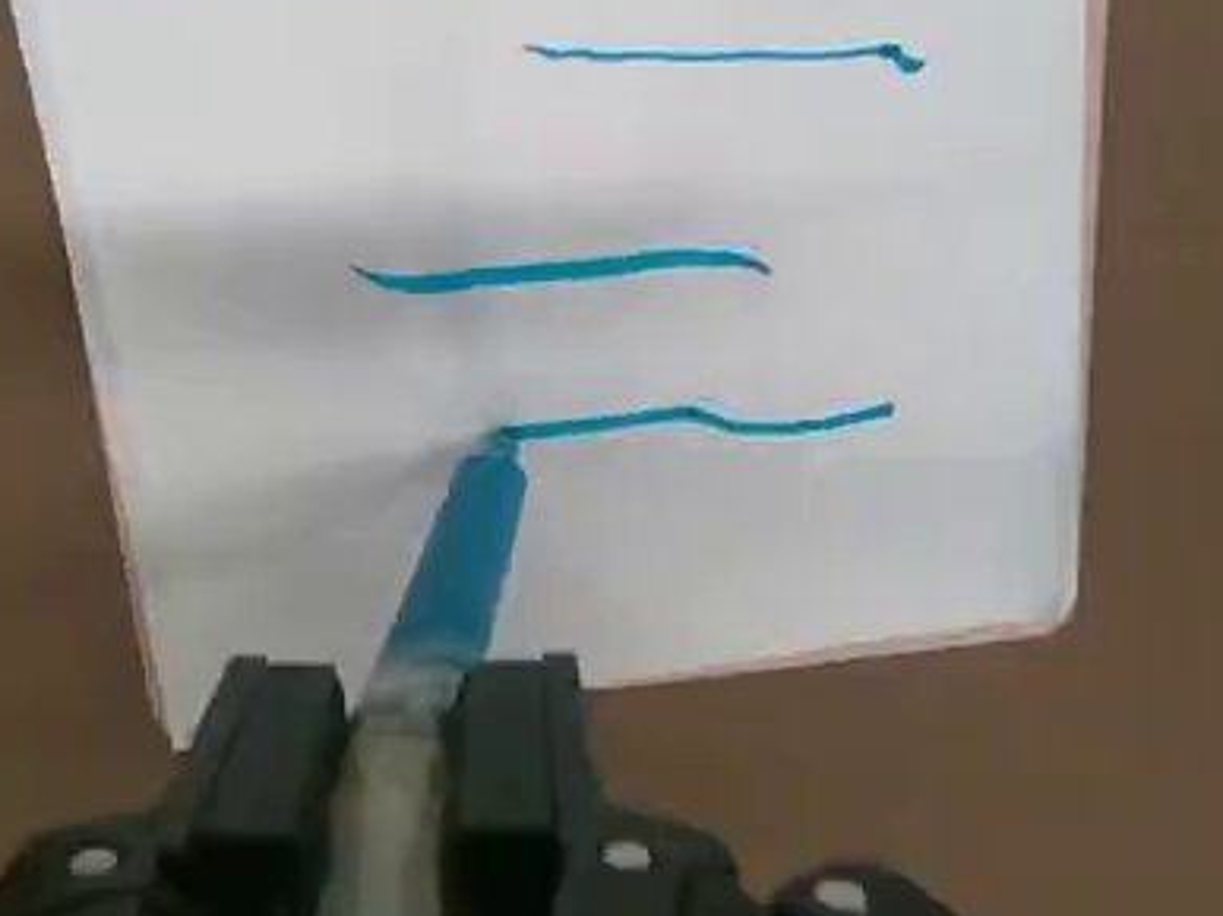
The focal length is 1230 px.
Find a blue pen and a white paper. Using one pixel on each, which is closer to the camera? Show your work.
Blue pen: pixel (453, 576), depth ≈ 19.3 cm
White paper: pixel (725, 162), depth ≈ 25.8 cm
Comparison: 19.3 < 25.8
Closer: blue pen
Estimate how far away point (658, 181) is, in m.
0.26
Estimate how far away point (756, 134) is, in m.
0.26
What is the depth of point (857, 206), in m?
0.26
